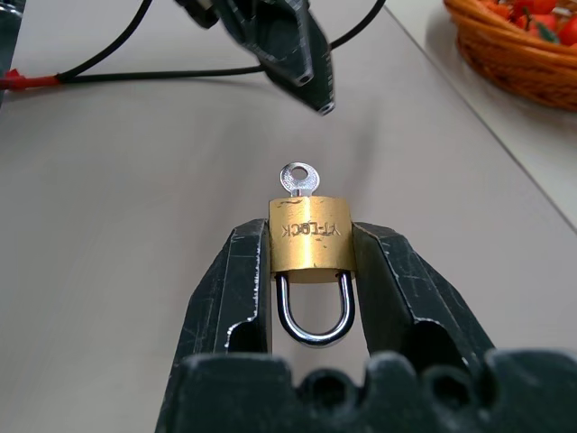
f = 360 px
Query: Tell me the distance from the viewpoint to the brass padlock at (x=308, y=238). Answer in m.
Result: around 0.10 m
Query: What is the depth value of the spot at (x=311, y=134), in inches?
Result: around 11 in
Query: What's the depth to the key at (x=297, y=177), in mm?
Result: around 113 mm
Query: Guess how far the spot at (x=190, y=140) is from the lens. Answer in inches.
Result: around 10 in
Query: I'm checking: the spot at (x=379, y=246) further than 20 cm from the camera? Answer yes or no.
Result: no
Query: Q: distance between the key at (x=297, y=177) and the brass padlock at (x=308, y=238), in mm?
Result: around 25 mm
